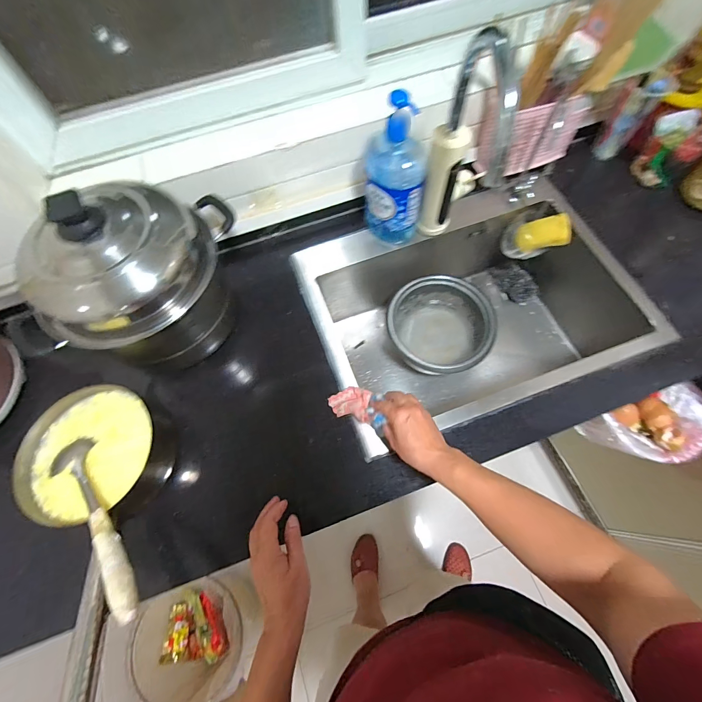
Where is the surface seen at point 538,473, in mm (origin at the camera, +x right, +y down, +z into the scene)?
(651, 425, 1196)

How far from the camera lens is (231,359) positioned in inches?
27.47

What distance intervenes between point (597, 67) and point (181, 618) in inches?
60.94

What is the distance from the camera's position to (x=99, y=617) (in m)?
0.398

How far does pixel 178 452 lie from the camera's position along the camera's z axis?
1.966ft

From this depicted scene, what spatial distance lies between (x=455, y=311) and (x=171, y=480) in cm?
68.0

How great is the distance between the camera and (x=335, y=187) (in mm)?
709

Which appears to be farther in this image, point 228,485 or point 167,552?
point 228,485

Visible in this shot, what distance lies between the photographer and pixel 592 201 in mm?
815

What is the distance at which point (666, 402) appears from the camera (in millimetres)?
625

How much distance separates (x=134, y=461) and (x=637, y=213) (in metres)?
1.097

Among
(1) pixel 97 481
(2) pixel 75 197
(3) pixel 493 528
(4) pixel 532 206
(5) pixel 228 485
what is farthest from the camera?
(4) pixel 532 206

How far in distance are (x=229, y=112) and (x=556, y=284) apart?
821mm

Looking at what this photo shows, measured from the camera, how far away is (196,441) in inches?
24.43

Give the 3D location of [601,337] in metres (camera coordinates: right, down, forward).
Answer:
(0.581, -0.032, 0.799)

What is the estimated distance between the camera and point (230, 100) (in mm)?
622

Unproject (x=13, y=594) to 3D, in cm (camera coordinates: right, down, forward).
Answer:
(-63.9, 46.1, 65.2)

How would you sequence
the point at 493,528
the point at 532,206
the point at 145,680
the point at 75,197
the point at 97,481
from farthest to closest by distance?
the point at 145,680 → the point at 532,206 → the point at 97,481 → the point at 75,197 → the point at 493,528

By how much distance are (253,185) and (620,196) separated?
80.3 centimetres

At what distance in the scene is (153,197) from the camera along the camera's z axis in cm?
48.3

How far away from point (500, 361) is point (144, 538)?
0.777 meters

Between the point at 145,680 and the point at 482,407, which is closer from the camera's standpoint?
the point at 482,407

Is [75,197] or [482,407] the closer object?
[75,197]
